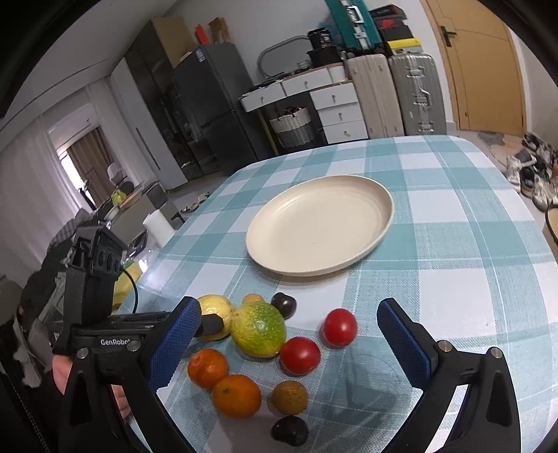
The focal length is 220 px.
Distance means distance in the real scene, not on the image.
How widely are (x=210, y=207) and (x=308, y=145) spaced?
1.602 metres

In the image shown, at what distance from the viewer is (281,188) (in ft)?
1.476

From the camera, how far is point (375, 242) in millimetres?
213

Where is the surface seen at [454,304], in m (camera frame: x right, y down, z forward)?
(0.155, 0.059, 0.149)

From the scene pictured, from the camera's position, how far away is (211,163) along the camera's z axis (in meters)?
2.459

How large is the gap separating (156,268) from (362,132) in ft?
5.805

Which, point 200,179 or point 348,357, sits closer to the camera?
point 348,357

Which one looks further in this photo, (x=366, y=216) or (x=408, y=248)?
(x=366, y=216)

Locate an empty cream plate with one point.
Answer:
(380,223)

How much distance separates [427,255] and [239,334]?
0.209 metres

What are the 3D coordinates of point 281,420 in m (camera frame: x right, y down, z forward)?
(-0.005, 0.136, 0.120)

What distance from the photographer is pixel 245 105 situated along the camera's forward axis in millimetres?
1685

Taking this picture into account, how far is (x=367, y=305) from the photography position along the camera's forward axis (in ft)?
0.630

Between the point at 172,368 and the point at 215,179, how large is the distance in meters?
2.667

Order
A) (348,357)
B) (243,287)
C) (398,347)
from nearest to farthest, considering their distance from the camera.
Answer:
(398,347), (348,357), (243,287)

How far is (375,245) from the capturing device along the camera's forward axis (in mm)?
214

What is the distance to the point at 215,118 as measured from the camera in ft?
6.104

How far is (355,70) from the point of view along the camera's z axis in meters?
1.171
